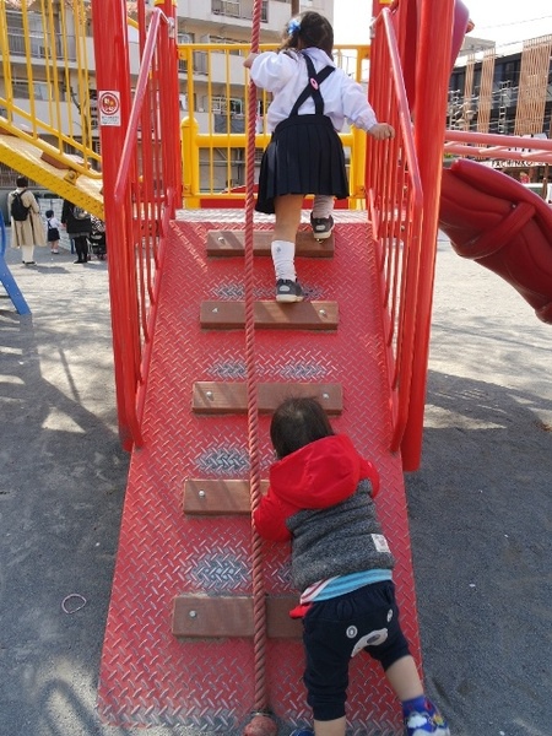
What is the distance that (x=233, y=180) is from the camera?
30.8 meters

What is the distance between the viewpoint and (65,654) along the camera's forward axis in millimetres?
2340

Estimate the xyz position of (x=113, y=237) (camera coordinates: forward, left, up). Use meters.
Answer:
(2.52, 0.64, 0.51)

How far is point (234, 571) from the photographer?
2.34 m

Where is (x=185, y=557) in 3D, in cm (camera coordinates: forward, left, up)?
(239, 34, -70)

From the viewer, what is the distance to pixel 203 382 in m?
2.86

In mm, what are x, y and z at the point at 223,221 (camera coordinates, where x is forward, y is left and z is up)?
(3709, 301, 847)

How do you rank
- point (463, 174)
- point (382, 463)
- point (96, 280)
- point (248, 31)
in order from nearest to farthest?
point (382, 463), point (463, 174), point (96, 280), point (248, 31)

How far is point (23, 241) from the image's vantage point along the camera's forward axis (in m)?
12.3

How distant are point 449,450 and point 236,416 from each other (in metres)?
1.79

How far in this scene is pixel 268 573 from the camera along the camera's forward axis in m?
2.34

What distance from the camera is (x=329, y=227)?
3.39 metres

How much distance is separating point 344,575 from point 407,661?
354 millimetres

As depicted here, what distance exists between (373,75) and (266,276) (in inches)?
62.1

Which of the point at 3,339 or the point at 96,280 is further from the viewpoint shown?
the point at 96,280

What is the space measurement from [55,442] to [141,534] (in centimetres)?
185

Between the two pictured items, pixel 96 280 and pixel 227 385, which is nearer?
pixel 227 385

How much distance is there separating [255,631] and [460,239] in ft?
8.97

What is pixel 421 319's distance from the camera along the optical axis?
2.59 metres

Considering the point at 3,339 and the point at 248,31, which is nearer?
the point at 3,339

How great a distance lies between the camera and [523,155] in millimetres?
4738

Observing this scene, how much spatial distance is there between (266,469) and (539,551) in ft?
4.60

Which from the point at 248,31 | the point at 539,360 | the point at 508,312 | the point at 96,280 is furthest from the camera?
the point at 248,31
